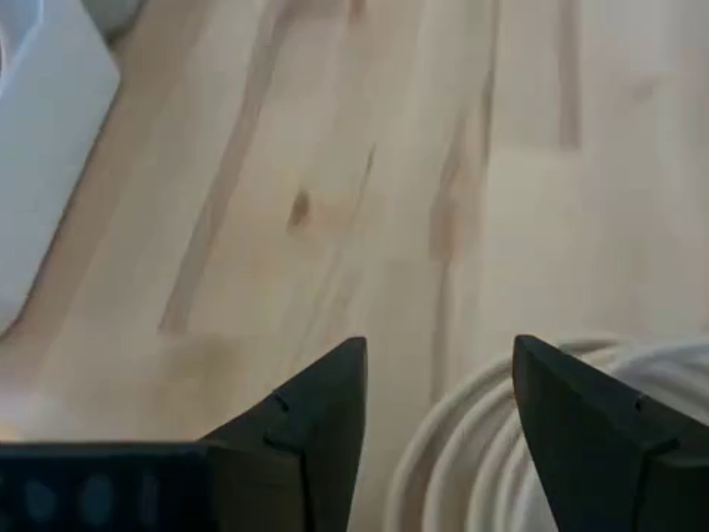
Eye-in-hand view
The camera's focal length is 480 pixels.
Tell me which of the spot at pixel (x=544, y=350) and the spot at pixel (x=231, y=253) is more distant from the lens. the spot at pixel (x=231, y=253)
How far into the scene is the spot at pixel (x=68, y=268), counting from the camera? 23.1 centimetres
Estimate how far from the lens the spot at pixel (x=627, y=36) is. 24.4 centimetres
Camera distance of the spot at pixel (x=590, y=291)? 18.7 centimetres
Which one is less deep in the scene, the spot at pixel (x=585, y=40) or the spot at pixel (x=587, y=191)? the spot at pixel (x=587, y=191)
